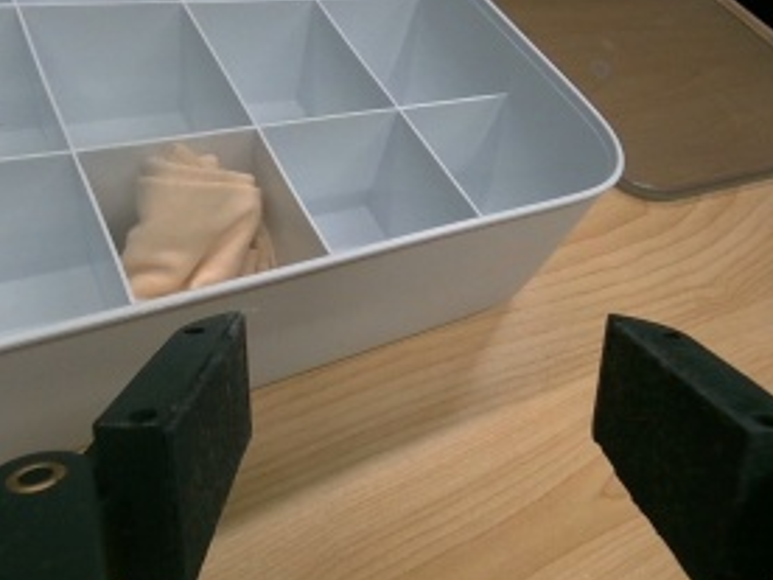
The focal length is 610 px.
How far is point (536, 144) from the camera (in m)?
0.264
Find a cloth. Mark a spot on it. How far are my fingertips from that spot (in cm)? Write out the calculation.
Where the fingertips would meet: pixel (419, 363), depth ≈ 11.4 cm
Cloth: pixel (191, 225), depth ≈ 19.5 cm
Ahead = object depth - fingertip depth = 19.5 - 11.4 = 8.1 cm
Right of the fingertips ≈ -6.6 cm
Down from the fingertips ≈ -3.9 cm
Straight-line distance = √(ahead² + right² + down²) = √(8.1² + (-6.6)² + (-3.9)²) = 11.2 cm
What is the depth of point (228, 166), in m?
0.221
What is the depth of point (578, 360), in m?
0.269
